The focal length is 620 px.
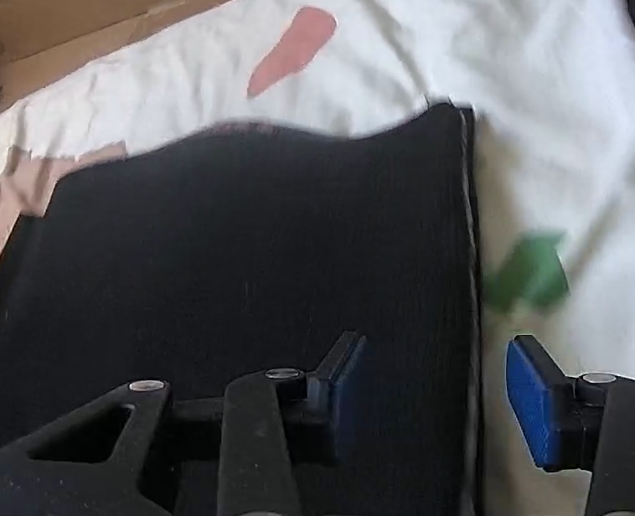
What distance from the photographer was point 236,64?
0.412 metres

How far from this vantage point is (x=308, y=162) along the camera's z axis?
0.269 meters

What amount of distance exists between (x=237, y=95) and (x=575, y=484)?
0.307 meters

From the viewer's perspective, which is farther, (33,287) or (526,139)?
(33,287)

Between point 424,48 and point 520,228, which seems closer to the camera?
point 520,228

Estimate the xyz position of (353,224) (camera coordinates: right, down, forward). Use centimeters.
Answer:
(1.4, -1.3, 24.3)

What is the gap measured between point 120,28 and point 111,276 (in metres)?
0.418

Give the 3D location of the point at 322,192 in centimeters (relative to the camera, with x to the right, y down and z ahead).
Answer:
(0.2, -2.7, 25.7)

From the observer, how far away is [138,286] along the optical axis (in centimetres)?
27.6

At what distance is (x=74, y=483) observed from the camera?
6.6 centimetres

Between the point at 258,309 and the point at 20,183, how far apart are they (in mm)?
338

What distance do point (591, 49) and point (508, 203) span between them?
8.8 cm

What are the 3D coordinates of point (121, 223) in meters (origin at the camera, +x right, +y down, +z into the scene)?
(-0.099, -0.016, 0.303)

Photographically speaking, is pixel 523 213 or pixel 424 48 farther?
pixel 424 48

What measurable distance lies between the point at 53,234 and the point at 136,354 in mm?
121

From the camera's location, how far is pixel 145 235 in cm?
28.8

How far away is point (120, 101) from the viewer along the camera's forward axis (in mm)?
464

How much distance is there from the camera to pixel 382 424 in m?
0.197

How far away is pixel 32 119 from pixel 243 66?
25.4 cm

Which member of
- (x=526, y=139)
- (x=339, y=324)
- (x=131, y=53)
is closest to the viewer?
(x=339, y=324)

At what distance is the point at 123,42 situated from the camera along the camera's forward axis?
0.578 meters

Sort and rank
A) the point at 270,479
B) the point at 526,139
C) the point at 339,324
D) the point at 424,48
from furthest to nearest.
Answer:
the point at 424,48
the point at 526,139
the point at 339,324
the point at 270,479

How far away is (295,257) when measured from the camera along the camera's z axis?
243 mm
